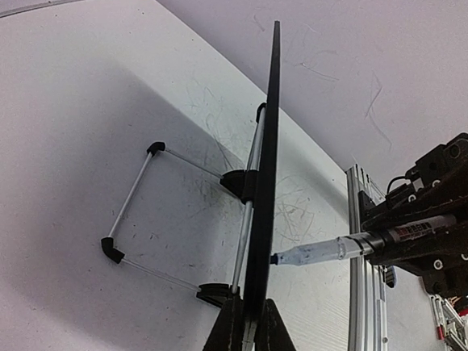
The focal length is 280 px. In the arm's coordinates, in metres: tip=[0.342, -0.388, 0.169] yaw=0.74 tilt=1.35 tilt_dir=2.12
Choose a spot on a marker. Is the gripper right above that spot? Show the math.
Marker: at (361, 244)
Going straight down, the gripper lands at: (129, 345)
Offset right in the image ~ 0.035 m
Offset up in the image ~ 0.025 m
Image right, in the arm's axes = (cos(yaw), sin(yaw)) = (cos(0.74), sin(0.74)) = (0.738, 0.674)
Image up, in the arm's axes = (-sin(yaw), cos(yaw)) = (-0.674, 0.738)
Move = offset right * image right + offset up * image up = 0.035 * (0.738, 0.674) + 0.025 * (-0.674, 0.738) = (0.009, 0.042) m
Target = tip + move = (0.342, -0.388) + (0.009, 0.042) = (0.351, -0.346) m
Distance to move = sqrt(0.009**2 + 0.042**2) = 0.043 m
Lined up (within 0.02 m)? 0.043 >= 0.02, so no
